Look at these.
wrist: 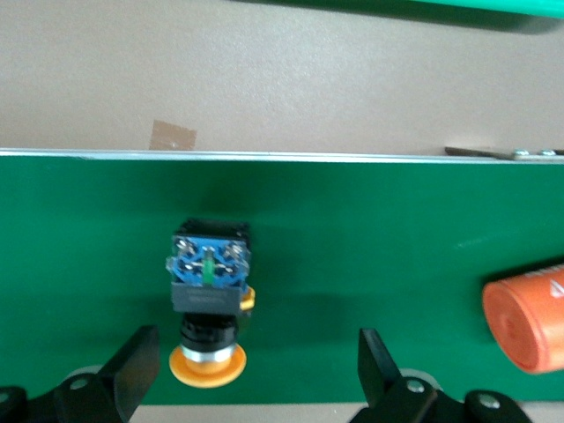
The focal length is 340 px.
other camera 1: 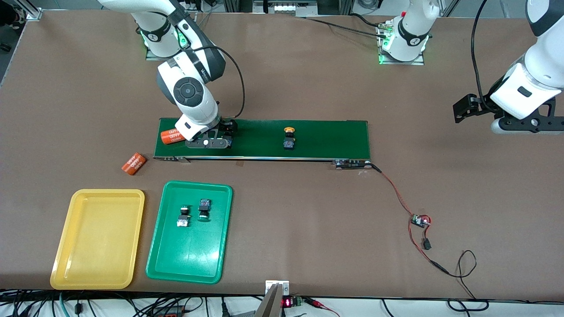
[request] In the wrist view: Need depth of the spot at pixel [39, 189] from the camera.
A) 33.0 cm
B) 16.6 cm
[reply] B)
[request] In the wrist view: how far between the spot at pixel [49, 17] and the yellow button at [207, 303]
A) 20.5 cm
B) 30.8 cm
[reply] A)
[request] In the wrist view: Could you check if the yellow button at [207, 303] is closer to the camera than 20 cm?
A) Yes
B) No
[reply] A)
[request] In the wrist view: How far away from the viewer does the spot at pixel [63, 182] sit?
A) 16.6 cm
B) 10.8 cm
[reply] A)
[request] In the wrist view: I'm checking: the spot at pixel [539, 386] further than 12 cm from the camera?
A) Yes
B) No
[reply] A)
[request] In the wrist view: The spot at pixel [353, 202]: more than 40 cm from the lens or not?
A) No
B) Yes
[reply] A)
